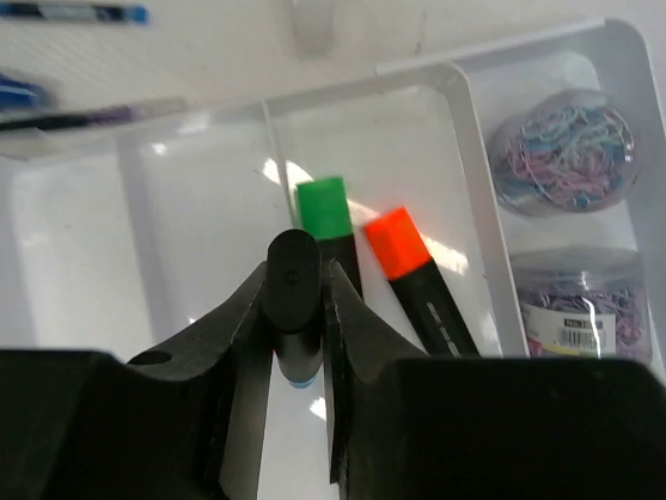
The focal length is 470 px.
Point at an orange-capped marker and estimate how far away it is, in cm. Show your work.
Location: (409, 261)
Endpoints: (398, 301), (443, 278)
Apparent size = √((443 − 398)² + (301 − 278)²) = 51 px
True size ≈ 2.7 cm
Depth = focal length × true size ÷ apparent size = 470 × 2.7 ÷ 51 = 24.9 cm
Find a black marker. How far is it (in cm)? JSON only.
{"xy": [293, 267], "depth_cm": 11.2}
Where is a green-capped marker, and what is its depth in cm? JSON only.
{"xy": [329, 219], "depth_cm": 24.8}
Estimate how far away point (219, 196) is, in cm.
26.8
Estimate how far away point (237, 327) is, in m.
0.092
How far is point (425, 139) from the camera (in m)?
0.266
